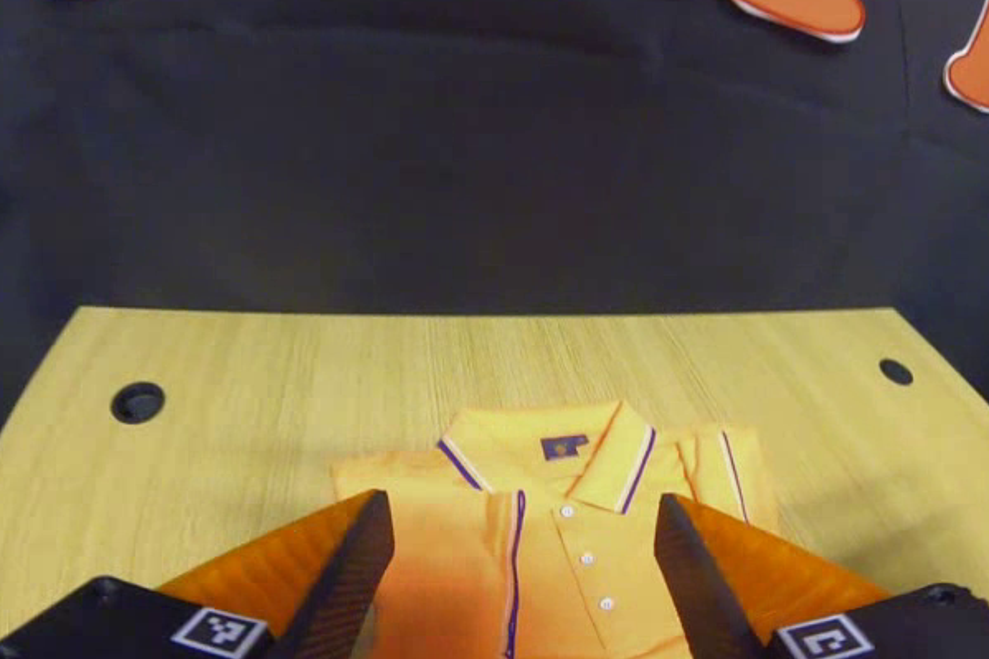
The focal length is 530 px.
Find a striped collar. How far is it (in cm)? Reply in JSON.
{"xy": [565, 450], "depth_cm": 37.3}
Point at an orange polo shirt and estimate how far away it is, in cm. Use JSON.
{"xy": [499, 653], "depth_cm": 24.1}
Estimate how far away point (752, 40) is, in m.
0.37
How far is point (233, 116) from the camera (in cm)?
35.9
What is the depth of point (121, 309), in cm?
45.7
